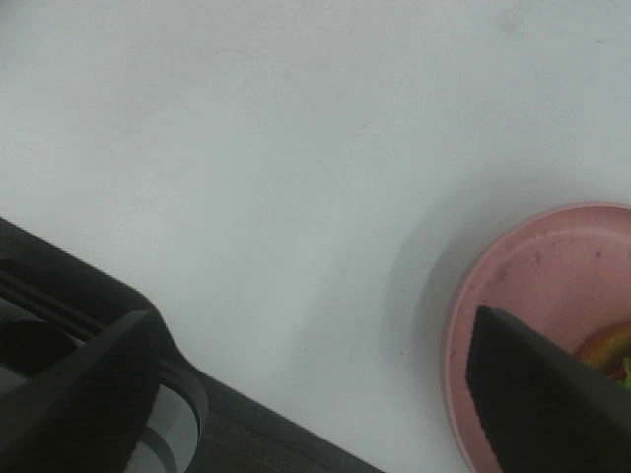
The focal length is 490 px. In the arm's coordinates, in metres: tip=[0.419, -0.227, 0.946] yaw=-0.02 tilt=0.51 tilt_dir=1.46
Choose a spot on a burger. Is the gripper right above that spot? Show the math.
Burger: pixel (613, 353)
Where the gripper would land: (293, 308)
Error right in the image ≈ 0.196 m
Error up in the image ≈ -0.026 m
Image right, in the arm's axes = (cos(yaw), sin(yaw)) = (cos(-0.02), sin(-0.02)) = (1.000, -0.020)
Image up, in the arm's axes = (-sin(yaw), cos(yaw)) = (0.020, 1.000)
Move = error right · image right + error up · image up = 0.196 · (1.000, -0.020) + (-0.026) · (0.020, 1.000) = (0.195, -0.030) m
Target = tip + move = (0.419, -0.227) + (0.195, -0.030) = (0.614, -0.257) m
Distance to move = √(0.195² + (-0.030)²) = 0.197 m
Lined up (within 0.02 m)? 0.197 ≥ 0.02, so no
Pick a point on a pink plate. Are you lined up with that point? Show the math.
Pink plate: pixel (513, 297)
Where the gripper would land: (293, 308)
Error right in the image ≈ 0.137 m
Error up in the image ≈ 0.008 m
Image right, in the arm's axes = (cos(yaw), sin(yaw)) = (cos(-0.02), sin(-0.02)) = (1.000, -0.020)
Image up, in the arm's axes = (-sin(yaw), cos(yaw)) = (0.020, 1.000)
Move = error right · image right + error up · image up = 0.137 · (1.000, -0.020) + 0.008 · (0.020, 1.000) = (0.137, 0.005) m
Target = tip + move = (0.419, -0.227) + (0.137, 0.005) = (0.556, -0.222) m
Distance to move = √(0.137² + 0.005²) = 0.137 m
Lined up (within 0.02 m)? 0.137 ≥ 0.02, so no
